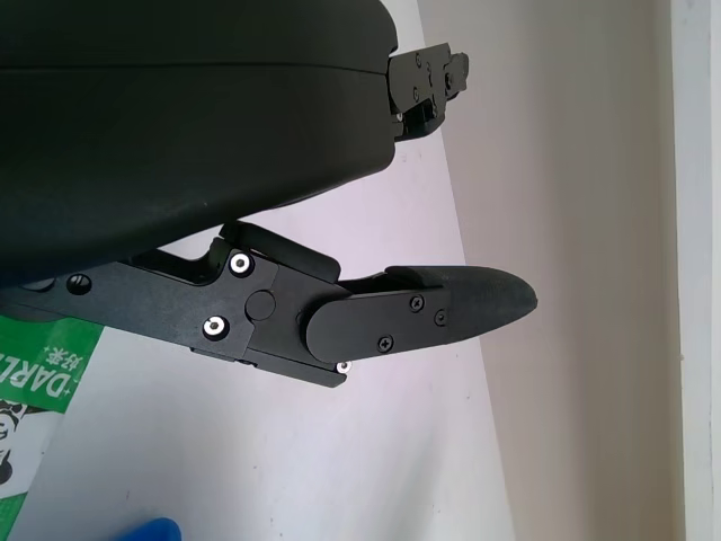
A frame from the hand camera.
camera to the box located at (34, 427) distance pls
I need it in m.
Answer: About 0.113 m.
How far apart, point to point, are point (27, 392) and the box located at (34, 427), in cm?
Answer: I get 1.0 cm.
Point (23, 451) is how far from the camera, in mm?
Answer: Roughly 111 mm from the viewpoint.
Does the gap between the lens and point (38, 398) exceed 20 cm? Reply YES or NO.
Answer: NO
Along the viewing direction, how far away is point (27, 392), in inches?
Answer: Roughly 4.4 in from the viewpoint.
